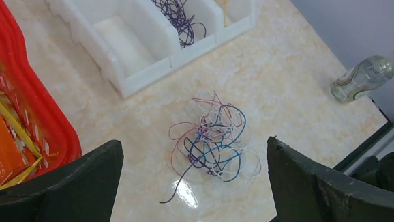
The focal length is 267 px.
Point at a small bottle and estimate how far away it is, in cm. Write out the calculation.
Pixel: (365, 76)
Endpoints: (363, 60), (378, 87)
Span in the image = √((378 − 363)² + (87 − 60)²) = 31 px
True span ≈ 6.7 cm
Depth = focal length × true span ÷ span in the image = 267 × 6.7 ÷ 31 = 57.7 cm
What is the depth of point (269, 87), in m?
0.580
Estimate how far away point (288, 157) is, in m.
0.114
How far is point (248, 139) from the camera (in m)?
0.502
